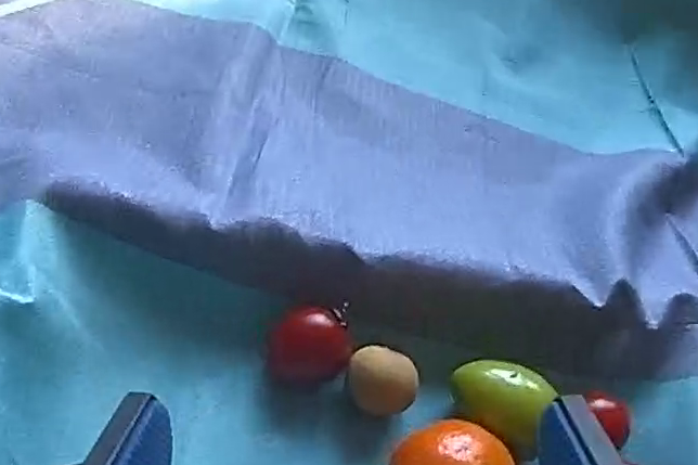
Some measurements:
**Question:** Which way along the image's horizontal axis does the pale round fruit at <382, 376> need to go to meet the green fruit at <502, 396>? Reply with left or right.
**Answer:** Right.

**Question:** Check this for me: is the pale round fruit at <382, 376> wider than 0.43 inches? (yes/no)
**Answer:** Yes.

